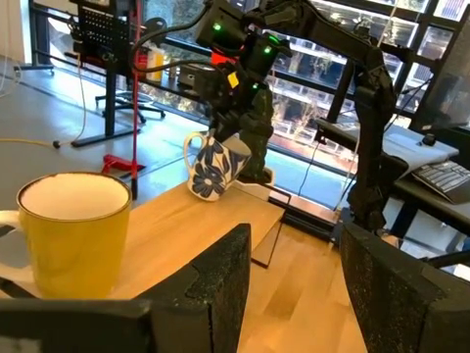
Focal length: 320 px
I want to know the distance between the gripper fingertips and the handle at (0, 217). Use cm.
30.0 centimeters
Is the gripper to the left of the yellow mug at (71, 216) in the image?
No
Distance from the jaw tips to the yellow mug at (71, 216) along the approach axis? Use cm.
16.4 centimeters
